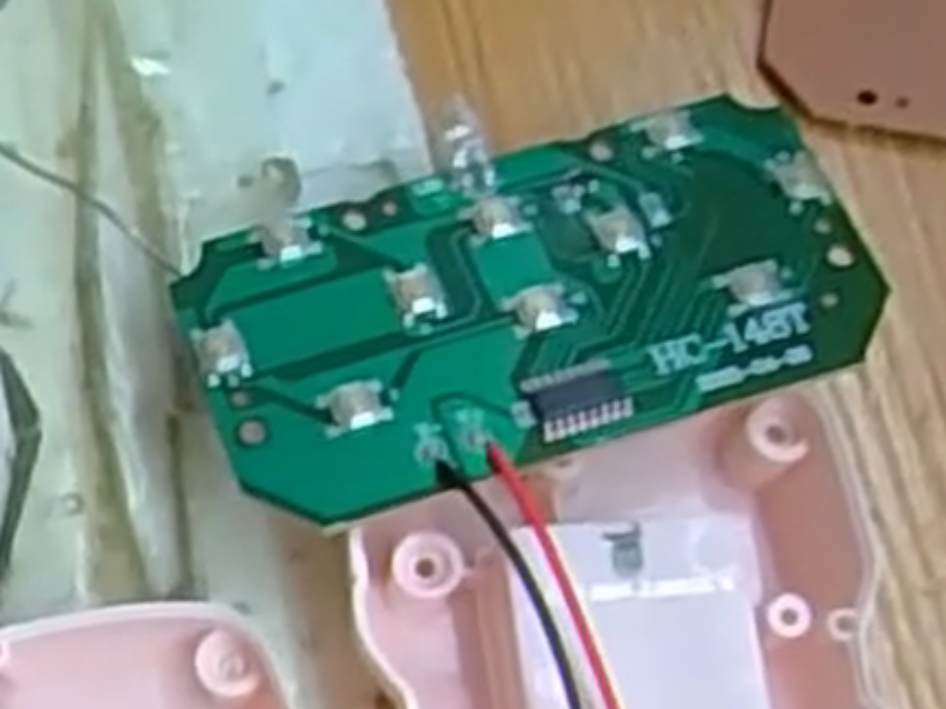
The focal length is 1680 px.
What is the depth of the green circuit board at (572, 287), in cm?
18.3
